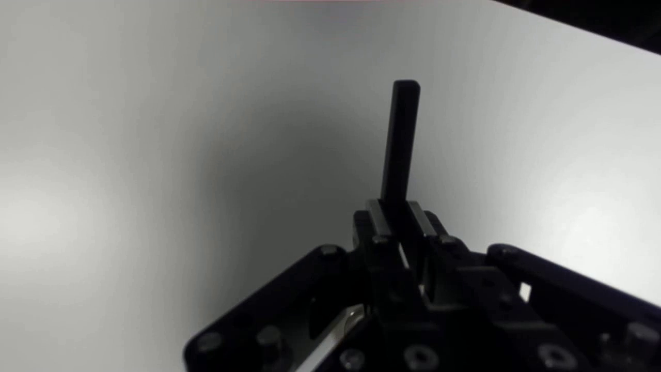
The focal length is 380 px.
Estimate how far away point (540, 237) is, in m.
0.27
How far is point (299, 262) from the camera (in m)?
0.12
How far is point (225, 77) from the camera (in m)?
0.33
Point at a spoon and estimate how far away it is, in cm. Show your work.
Location: (400, 139)
Opposite edges: (392, 210), (407, 80)
Size in the image = √((407 − 392)² + (210 − 80)²) = 131 px
Real size ≈ 5.5 cm
Distance from the camera = focal length × real size / size in the image = 380 × 5.5 / 131 = 16.0 cm
